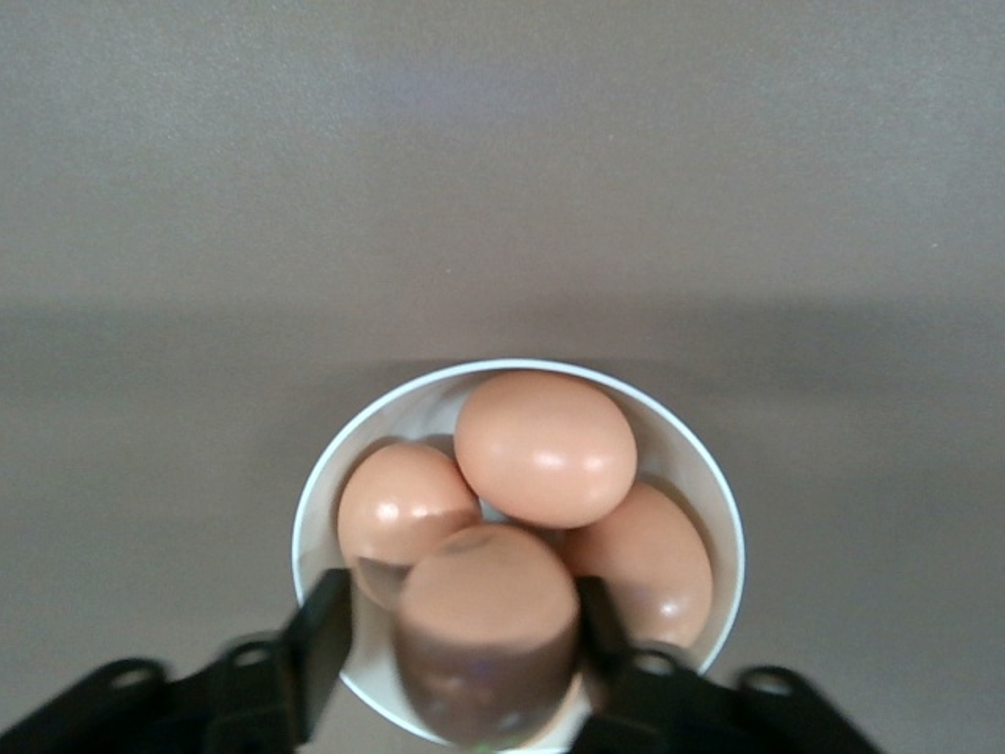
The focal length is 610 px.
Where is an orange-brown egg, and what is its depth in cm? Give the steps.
Location: (644, 549)
Edges: (605, 517), (704, 623)
Apparent size = sqrt((704 - 605)^2 + (623 - 517)^2) = 145 px
Real size: about 3.6 cm
Depth = focal length * real size / apparent size = 610 * 3.6 / 145 = 15.1 cm
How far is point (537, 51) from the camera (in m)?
0.166
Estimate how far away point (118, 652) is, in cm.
22.3
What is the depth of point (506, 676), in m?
0.121
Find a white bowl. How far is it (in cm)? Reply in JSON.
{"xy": [420, 409], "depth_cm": 17.5}
